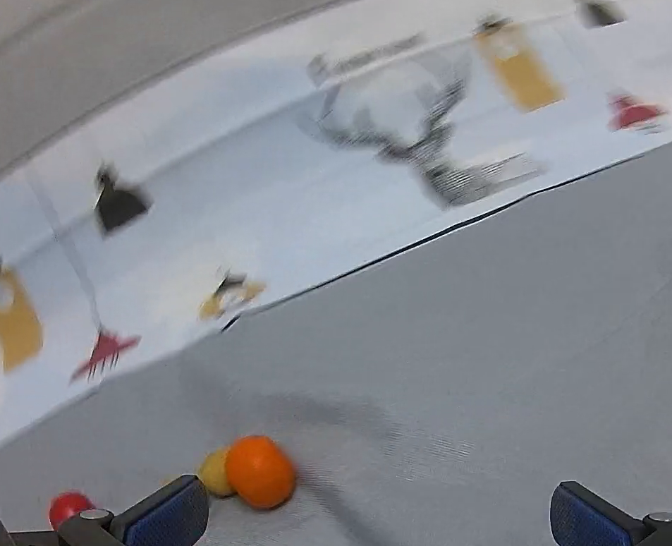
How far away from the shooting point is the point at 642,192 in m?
0.389

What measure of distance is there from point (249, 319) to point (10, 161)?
1.047 feet

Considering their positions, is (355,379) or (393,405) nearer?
(393,405)

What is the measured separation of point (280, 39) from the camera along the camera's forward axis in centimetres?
50.1

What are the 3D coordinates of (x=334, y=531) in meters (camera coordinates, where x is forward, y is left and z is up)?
(0.211, 0.002, -0.111)

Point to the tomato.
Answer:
(65,508)

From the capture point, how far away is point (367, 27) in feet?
1.695

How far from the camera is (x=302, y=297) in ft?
1.328

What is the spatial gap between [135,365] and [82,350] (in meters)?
0.097

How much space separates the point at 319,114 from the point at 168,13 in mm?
193

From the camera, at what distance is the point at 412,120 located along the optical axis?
524mm

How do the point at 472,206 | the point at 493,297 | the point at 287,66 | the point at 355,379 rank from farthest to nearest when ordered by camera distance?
the point at 287,66, the point at 472,206, the point at 493,297, the point at 355,379

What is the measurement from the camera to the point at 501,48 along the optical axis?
0.536 m

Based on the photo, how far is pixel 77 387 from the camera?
41.7 cm

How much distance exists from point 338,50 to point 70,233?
0.323m

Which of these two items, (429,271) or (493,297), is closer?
(493,297)

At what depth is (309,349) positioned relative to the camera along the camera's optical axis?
0.342 m

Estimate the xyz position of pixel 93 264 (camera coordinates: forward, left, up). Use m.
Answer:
(0.494, 0.244, 0.015)

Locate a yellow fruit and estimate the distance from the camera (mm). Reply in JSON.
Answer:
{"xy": [216, 472], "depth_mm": 260}
